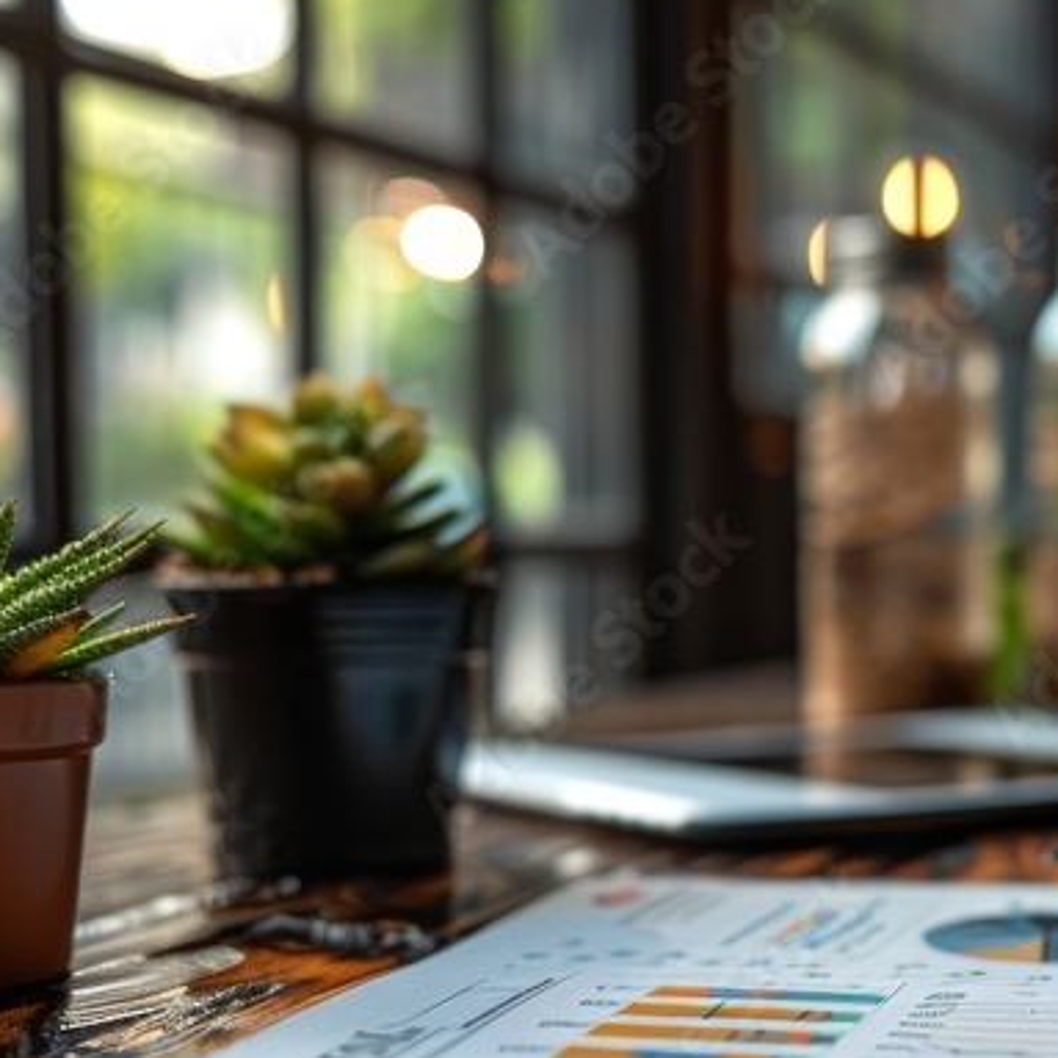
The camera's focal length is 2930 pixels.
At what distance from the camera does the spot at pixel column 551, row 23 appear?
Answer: 108.7 cm
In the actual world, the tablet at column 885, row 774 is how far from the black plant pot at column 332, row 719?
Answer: 16.2 cm
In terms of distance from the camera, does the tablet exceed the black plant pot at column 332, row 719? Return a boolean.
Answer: true
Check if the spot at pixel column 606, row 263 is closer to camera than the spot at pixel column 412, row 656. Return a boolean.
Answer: false
